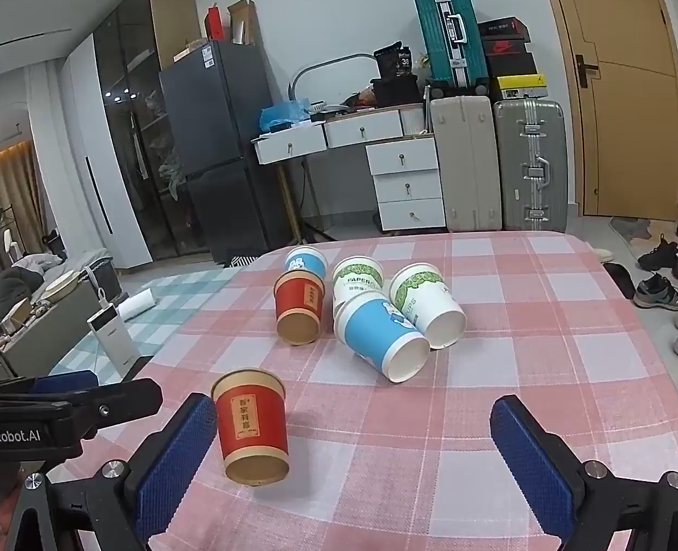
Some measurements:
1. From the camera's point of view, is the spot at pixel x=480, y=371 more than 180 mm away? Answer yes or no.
Yes
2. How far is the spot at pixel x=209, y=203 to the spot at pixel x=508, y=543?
Approx. 2251 mm
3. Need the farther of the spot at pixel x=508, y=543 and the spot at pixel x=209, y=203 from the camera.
The spot at pixel x=209, y=203
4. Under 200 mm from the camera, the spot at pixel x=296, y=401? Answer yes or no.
No
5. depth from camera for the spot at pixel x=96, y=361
Approx. 692 mm
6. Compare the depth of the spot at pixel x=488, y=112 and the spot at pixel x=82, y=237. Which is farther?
The spot at pixel x=82, y=237
